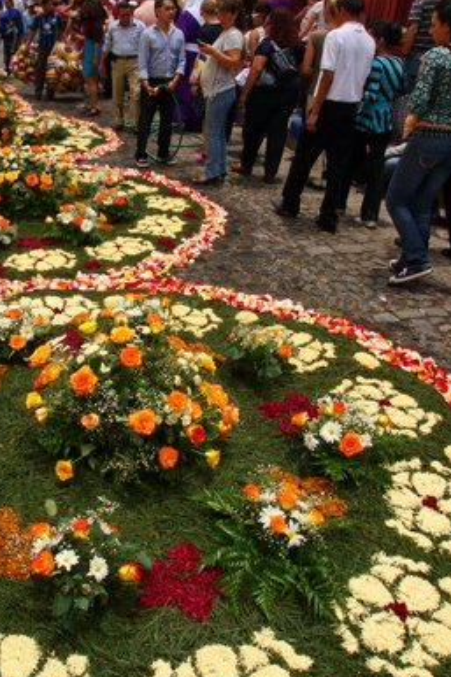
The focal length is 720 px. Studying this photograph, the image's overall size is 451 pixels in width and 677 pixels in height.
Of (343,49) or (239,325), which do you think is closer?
(239,325)

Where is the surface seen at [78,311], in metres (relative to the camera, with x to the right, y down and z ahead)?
(-1.04, -0.19, 4.96)

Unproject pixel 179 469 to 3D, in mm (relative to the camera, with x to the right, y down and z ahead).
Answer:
(-228, 622, 3485)

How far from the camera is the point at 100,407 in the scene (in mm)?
3382

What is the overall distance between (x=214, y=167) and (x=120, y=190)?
135 centimetres

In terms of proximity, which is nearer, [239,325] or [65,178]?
[239,325]

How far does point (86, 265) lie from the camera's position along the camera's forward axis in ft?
19.6

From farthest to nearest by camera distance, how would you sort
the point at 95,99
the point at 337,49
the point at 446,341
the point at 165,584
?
the point at 95,99
the point at 337,49
the point at 446,341
the point at 165,584

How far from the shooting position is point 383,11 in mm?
9989

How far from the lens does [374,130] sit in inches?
282

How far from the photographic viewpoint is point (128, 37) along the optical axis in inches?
404

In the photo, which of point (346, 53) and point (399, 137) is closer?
point (346, 53)

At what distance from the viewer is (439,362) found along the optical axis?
501cm

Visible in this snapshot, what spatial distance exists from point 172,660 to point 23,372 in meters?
2.05

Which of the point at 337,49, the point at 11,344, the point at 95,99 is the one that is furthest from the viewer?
the point at 95,99

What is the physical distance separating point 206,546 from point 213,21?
7583 mm

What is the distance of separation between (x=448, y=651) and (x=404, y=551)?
1.66 ft

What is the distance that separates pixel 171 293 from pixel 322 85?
2613 mm

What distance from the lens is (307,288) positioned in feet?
19.5

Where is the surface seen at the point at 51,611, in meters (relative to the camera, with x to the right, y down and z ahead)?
(-0.66, 1.03, 2.72)

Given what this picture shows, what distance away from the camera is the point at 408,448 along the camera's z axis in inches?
159

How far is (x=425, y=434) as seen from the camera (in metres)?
4.19

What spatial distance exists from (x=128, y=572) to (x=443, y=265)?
4843 mm
